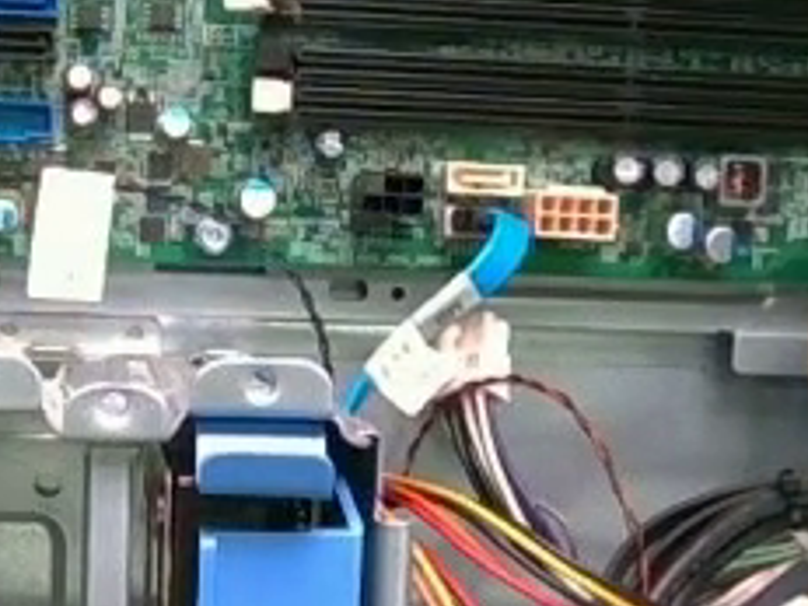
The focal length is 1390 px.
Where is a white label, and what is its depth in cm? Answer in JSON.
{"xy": [71, 225], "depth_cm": 24.7}
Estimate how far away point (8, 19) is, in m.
0.295
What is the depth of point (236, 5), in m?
0.292
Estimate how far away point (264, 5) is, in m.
0.292
